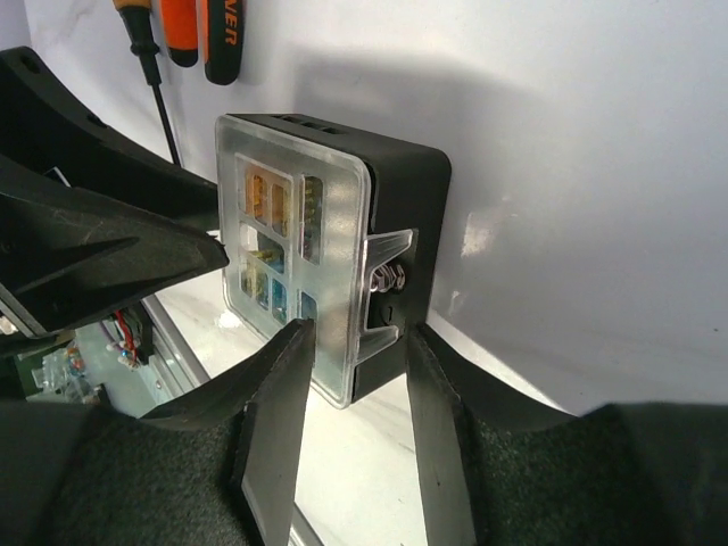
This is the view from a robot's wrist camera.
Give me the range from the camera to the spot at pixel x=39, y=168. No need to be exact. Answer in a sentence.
Measured from the camera, the spot at pixel x=39, y=168 is 201 mm away.
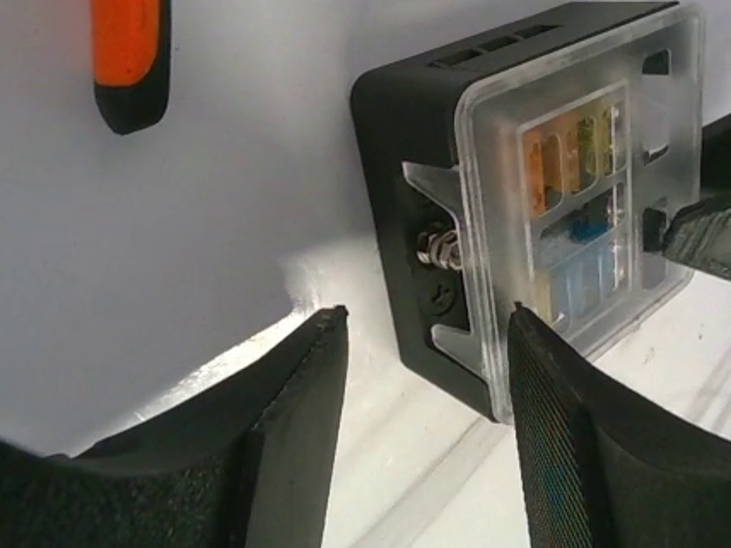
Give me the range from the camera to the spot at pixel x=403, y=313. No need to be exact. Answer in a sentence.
Measured from the camera, the spot at pixel x=403, y=313 is 170 mm away.
